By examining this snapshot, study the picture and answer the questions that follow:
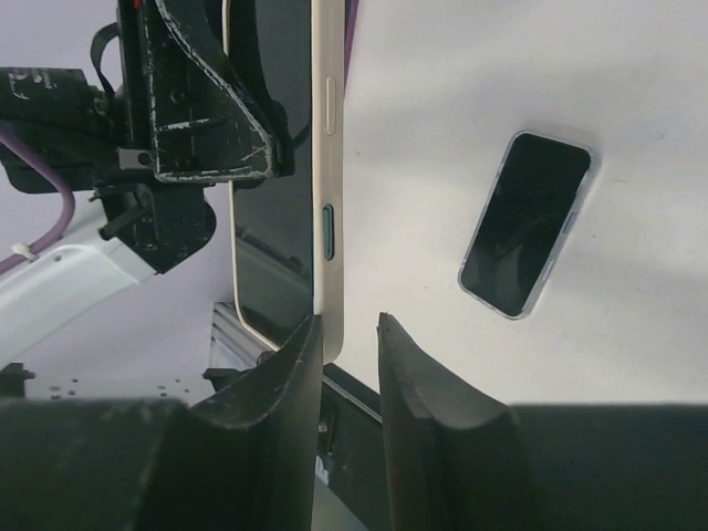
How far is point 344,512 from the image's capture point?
0.557 m

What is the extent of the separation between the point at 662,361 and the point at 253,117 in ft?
0.999

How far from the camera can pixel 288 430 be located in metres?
0.074

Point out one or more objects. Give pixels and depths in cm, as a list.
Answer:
- case [328, 166]: 14.5 cm

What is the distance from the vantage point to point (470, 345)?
0.407 metres

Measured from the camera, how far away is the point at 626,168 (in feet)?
1.001

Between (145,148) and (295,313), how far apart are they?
4.74 inches

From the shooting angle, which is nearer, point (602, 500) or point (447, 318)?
point (602, 500)

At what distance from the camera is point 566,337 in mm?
340

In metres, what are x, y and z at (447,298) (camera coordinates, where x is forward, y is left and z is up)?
(0.427, -0.091, -0.026)

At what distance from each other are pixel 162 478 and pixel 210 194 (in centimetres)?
82.7

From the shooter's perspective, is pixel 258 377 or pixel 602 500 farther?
pixel 258 377

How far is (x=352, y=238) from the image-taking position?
21.07 inches

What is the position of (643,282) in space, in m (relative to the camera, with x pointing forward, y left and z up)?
(0.299, -0.202, -0.008)

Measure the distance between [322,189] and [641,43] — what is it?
290 millimetres

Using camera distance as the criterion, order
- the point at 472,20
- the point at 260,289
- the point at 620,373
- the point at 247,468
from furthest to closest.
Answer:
the point at 472,20, the point at 620,373, the point at 260,289, the point at 247,468

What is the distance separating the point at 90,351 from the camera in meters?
0.743

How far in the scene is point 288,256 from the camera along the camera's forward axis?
0.536 feet
